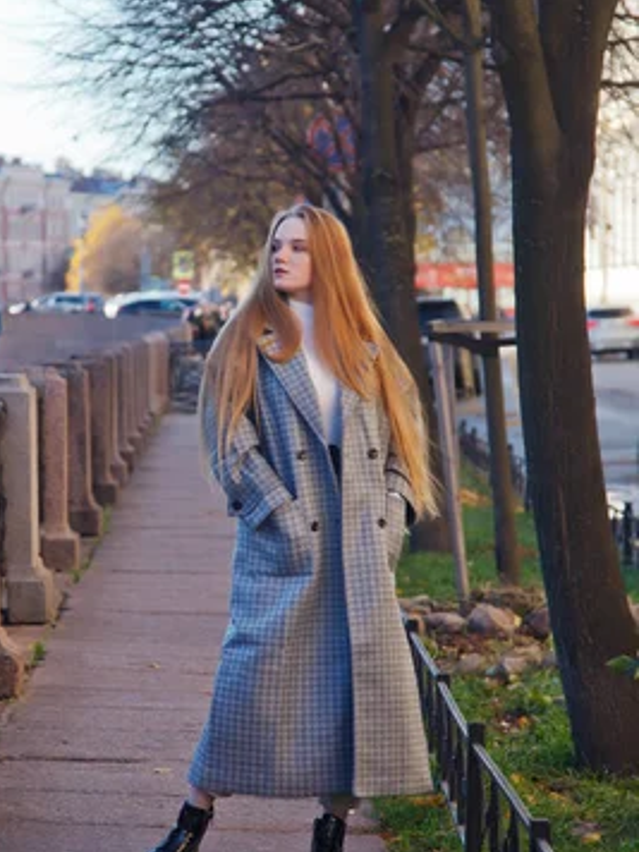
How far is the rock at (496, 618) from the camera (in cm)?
1125.8
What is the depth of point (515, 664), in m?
9.93
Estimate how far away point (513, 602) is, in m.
12.42
